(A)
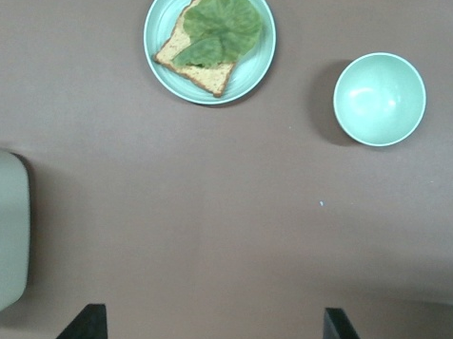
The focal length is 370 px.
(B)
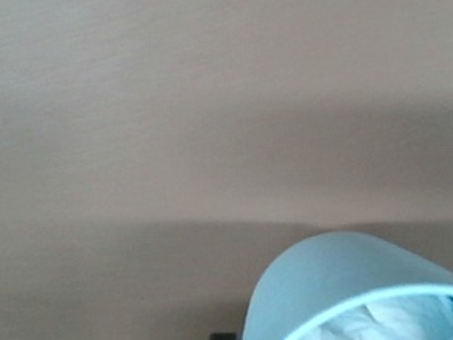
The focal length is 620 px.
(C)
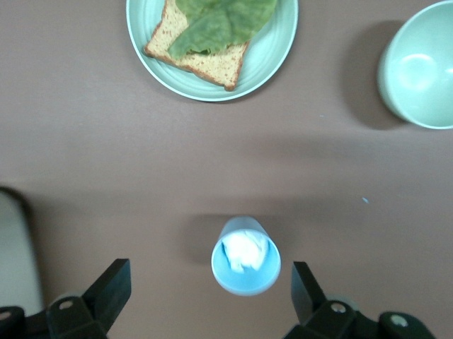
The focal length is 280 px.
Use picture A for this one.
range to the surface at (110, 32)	59.4 cm
